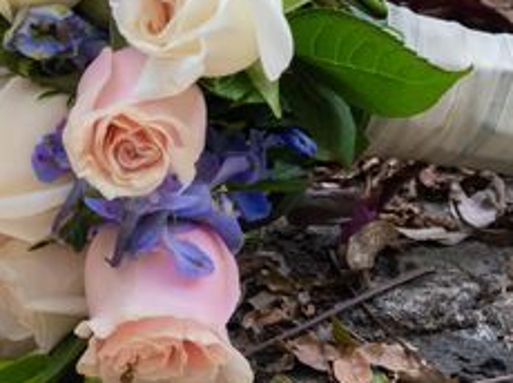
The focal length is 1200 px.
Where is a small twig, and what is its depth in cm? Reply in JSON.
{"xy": [335, 310], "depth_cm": 38.7}
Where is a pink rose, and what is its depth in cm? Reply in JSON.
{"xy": [161, 323], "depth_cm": 30.6}
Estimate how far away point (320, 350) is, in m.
0.375
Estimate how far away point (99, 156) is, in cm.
30.6
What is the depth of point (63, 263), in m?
0.333
